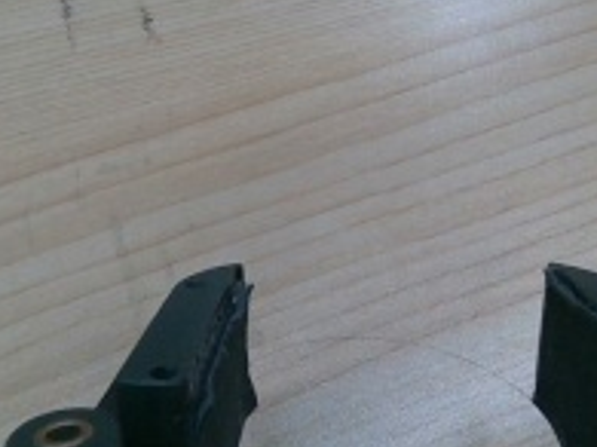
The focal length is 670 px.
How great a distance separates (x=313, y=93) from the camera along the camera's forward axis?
174mm

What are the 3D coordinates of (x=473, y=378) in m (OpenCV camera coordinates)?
(0.035, 0.031, 0.130)

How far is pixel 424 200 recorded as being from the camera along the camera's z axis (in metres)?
0.154

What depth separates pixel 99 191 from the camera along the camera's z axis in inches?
6.28

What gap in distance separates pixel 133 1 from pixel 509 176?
11.6 cm

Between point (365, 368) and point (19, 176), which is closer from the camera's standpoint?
point (365, 368)

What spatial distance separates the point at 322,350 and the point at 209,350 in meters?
0.058

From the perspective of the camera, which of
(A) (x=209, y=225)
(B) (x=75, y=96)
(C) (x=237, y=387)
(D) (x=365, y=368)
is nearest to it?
(C) (x=237, y=387)

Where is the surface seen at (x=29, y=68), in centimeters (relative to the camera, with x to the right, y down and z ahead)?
(-7.1, -4.1, 18.3)

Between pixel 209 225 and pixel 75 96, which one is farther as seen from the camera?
pixel 75 96

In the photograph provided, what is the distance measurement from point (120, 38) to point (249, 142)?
52 millimetres

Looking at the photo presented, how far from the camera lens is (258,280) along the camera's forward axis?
145 mm

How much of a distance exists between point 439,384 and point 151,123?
0.095 m

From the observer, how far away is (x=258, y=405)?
12.9 cm

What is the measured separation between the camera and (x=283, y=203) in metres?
0.156

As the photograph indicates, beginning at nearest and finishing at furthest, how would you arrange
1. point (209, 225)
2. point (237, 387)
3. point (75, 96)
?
point (237, 387)
point (209, 225)
point (75, 96)

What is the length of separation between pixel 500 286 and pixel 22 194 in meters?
0.112

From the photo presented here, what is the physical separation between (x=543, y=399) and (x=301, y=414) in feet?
0.150

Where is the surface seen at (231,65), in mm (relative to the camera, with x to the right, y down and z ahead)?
(-18, -41, 181)

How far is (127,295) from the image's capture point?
0.472 ft

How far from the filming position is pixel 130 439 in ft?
0.231

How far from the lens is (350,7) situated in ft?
0.629

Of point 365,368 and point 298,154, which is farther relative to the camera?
point 298,154
